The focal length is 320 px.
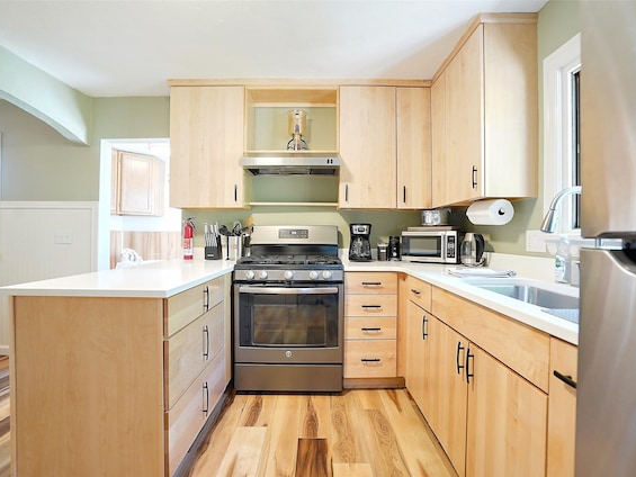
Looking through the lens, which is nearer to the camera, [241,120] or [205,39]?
[205,39]

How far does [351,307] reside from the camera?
7.40 ft

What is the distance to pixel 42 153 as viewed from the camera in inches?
116

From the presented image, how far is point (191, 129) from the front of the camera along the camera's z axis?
2544mm

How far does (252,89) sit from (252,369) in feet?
7.00

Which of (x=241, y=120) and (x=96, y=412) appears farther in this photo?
(x=241, y=120)

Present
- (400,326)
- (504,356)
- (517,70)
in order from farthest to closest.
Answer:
(400,326)
(517,70)
(504,356)

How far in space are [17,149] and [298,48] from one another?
2824mm

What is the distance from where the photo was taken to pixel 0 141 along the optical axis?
2.96m

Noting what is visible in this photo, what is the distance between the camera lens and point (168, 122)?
2886 mm

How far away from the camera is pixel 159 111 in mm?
2885

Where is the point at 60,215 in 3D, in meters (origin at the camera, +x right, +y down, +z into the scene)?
(-2.37, -0.21, 2.93)

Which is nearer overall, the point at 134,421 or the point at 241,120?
the point at 134,421

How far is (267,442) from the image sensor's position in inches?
67.4

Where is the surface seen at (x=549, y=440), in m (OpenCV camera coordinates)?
(0.61, 0.53, 0.85)

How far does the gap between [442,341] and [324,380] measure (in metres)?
0.98

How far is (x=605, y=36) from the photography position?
55 cm

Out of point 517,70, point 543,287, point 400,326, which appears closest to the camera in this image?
point 543,287

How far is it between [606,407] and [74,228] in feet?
11.9

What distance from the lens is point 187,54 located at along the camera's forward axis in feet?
7.19

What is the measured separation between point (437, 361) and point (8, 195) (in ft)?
12.6

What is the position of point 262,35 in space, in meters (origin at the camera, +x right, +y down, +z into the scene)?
(-0.34, -1.25, 1.98)

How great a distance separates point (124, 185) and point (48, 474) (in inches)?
133
